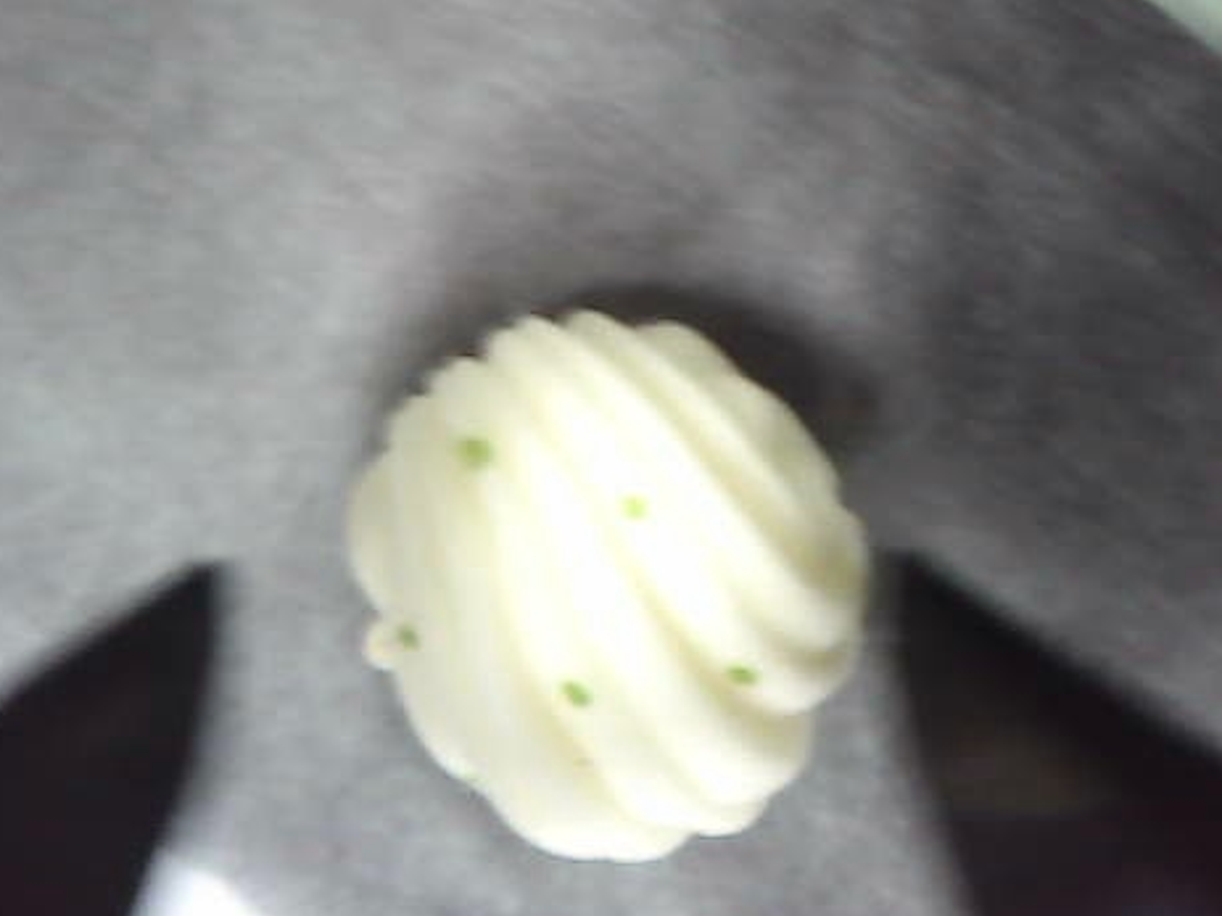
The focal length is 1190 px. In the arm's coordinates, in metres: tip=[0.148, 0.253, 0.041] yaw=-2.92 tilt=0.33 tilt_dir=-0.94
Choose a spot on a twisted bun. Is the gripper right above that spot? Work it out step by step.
Twisted bun: at (605, 579)
Where the gripper would land: (561, 596)
Offset right in the picture ≈ 0.005 m
Offset up in the picture ≈ 0.004 m
Picture right, in the arm's axes = (cos(yaw), sin(yaw)) = (cos(-2.92), sin(-2.92)) = (-0.976, -0.220)
Picture up, in the arm's axes = (-sin(yaw), cos(yaw)) = (0.220, -0.976)
Move = offset right * picture right + offset up * picture up = 0.005 * (-0.976, -0.220) + 0.004 * (0.220, -0.976) = (-0.004, -0.005) m
New position = tip + move = (0.148, 0.253) + (-0.004, -0.005) = (0.144, 0.248) m
Length of the move = sqrt((-0.004)^2 + (-0.005)^2) = 0.006 m
Lined up (within 0.02 m)? 0.006 < 0.02, so yes
